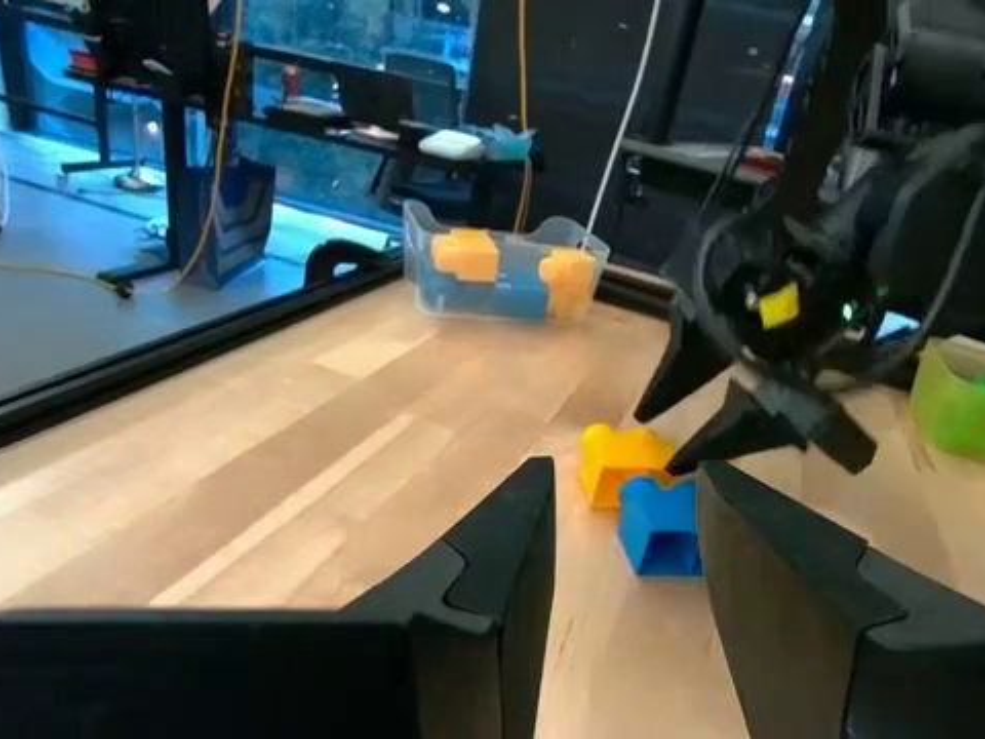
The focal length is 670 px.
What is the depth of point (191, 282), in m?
2.727
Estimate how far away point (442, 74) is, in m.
2.956
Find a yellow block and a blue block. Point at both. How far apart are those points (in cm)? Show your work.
Yellow block: at (622, 454), depth ≈ 41.5 cm
Blue block: at (659, 522), depth ≈ 35.7 cm
Difference in the image plane ≈ 3.3 cm
Depth difference = 41.5 - 35.7 = 5.8 cm
Distance = sqrt(difference in the image plane^2 + depth difference^2) = sqrt(3.3^2 + 5.8^2) = 6.7 cm
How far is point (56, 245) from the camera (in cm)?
278.6
